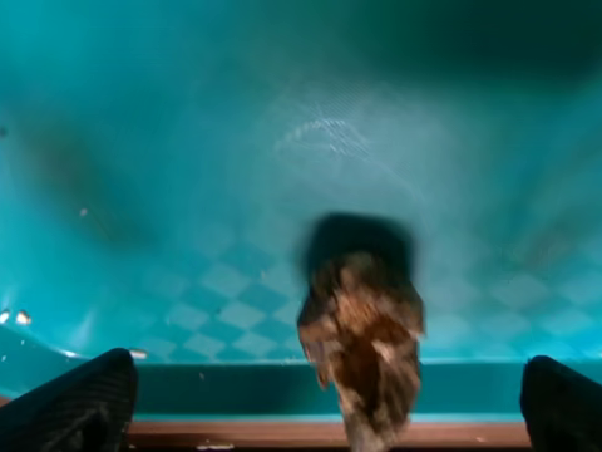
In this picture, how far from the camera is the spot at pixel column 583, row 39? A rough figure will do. 61 millimeters
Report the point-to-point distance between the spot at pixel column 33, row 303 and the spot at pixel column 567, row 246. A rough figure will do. 154 millimeters
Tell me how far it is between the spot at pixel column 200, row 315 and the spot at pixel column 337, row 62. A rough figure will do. 91 millimeters
